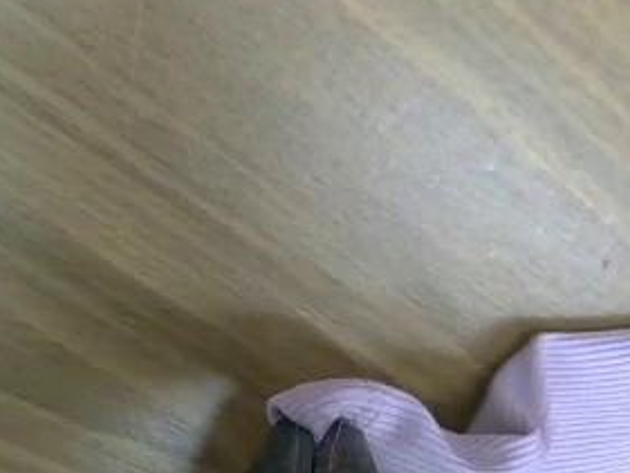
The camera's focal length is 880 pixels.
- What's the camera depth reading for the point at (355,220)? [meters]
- About 0.161 metres from the camera.
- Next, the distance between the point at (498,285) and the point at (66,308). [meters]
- About 0.081 metres, straight-line.
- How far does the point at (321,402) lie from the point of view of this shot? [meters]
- Somewhere near 0.155 metres.
